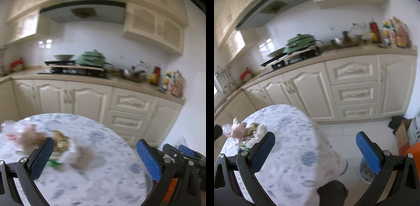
[INFO] closer to camera (the round table at (78, 182) vs the point at (40, 45)): the round table at (78, 182)
[INFO] spatial distance the green cooker at (93, 58) to the round table at (78, 182): 0.903 m
[INFO] the point at (129, 41) depth (from camera): 1.149 m
[INFO] depth at the green cooker at (93, 58): 0.860 m
[INFO] camera range to the point at (50, 129): 0.353 m
[INFO] farther from camera (the point at (60, 74) vs the point at (125, 63)): the point at (125, 63)
